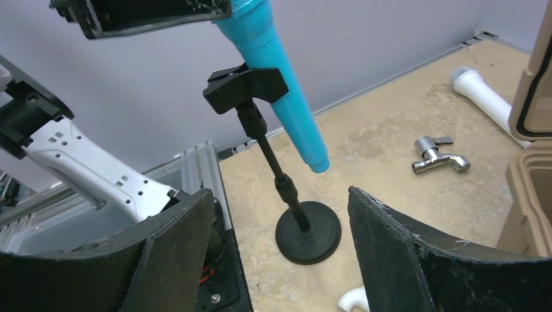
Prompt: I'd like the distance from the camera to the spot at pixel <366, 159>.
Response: roughly 53 centimetres

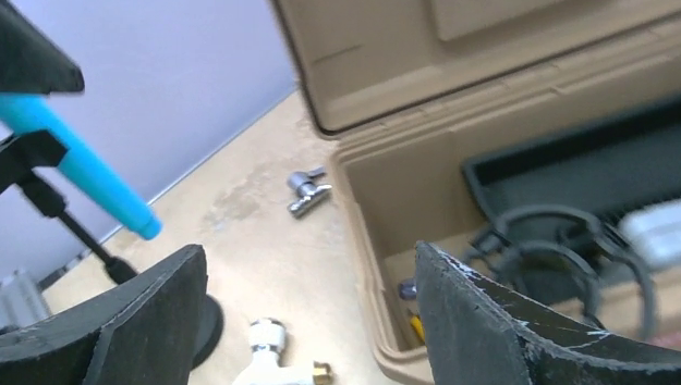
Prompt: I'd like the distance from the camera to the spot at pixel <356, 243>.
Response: roughly 37 centimetres

